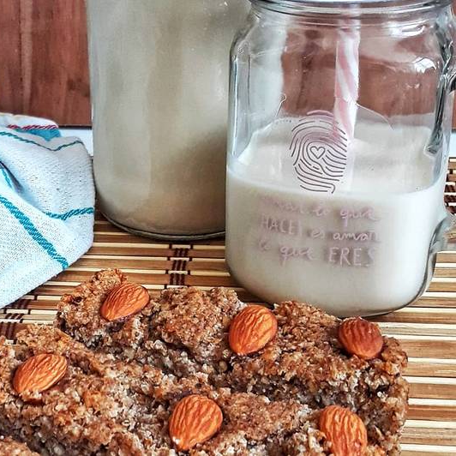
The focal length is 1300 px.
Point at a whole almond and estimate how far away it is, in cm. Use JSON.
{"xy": [194, 421], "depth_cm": 41.5}
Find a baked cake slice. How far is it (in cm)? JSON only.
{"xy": [258, 370], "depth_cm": 44.2}
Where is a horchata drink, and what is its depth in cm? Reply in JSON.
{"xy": [334, 225], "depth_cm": 49.5}
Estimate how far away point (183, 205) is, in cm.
57.4
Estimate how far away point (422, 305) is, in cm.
52.8
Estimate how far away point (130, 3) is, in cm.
53.6
